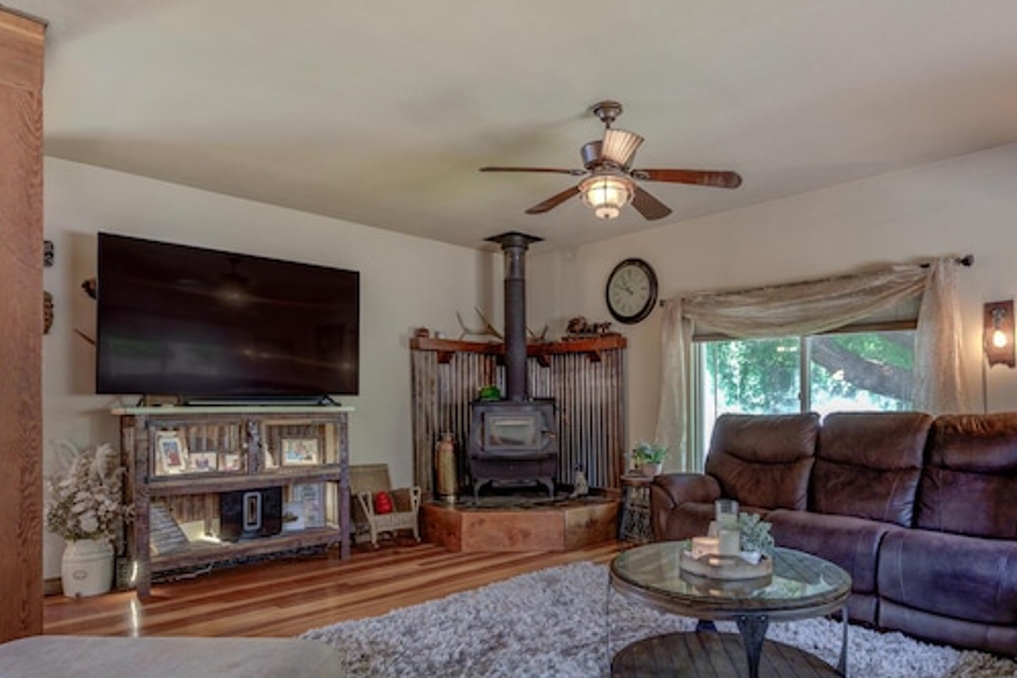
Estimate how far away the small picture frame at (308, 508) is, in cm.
467.6
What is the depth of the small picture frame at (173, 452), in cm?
393.2
